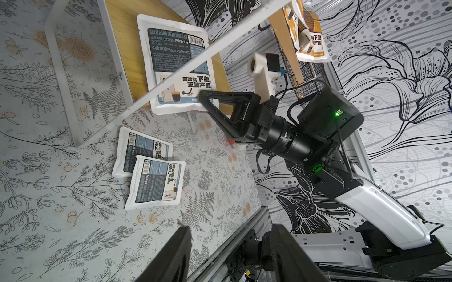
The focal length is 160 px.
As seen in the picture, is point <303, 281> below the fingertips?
Yes.
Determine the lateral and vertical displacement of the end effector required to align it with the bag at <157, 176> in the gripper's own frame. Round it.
Left by 0.15 metres; down by 0.13 metres.
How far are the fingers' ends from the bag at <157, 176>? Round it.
0.29 metres.
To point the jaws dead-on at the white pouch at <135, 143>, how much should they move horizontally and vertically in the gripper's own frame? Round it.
Left by 0.20 metres; down by 0.07 metres.
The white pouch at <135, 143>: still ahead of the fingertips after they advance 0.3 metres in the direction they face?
No.
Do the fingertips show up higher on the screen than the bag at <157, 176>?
No.
